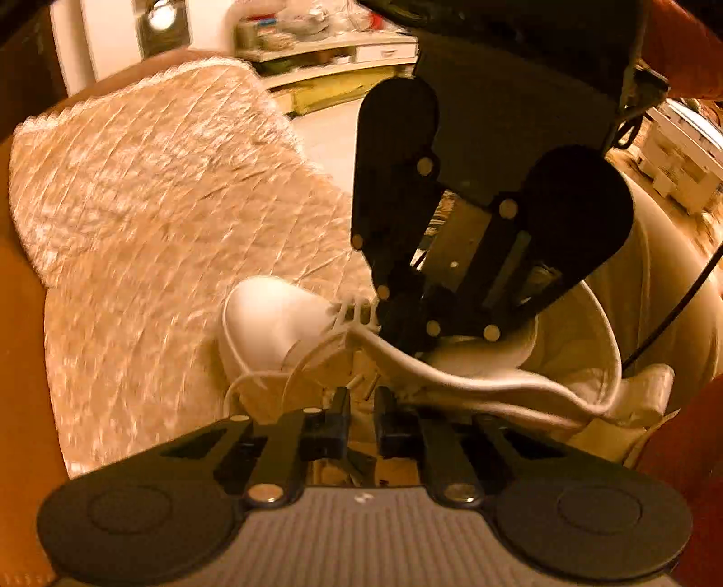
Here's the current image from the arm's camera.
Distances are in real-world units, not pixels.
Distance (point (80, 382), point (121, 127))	40 centimetres
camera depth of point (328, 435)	9 centimetres
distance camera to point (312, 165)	50 centimetres
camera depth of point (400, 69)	157 centimetres
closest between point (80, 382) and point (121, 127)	Point (80, 382)
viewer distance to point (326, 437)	9 centimetres
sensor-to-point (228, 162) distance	48 centimetres
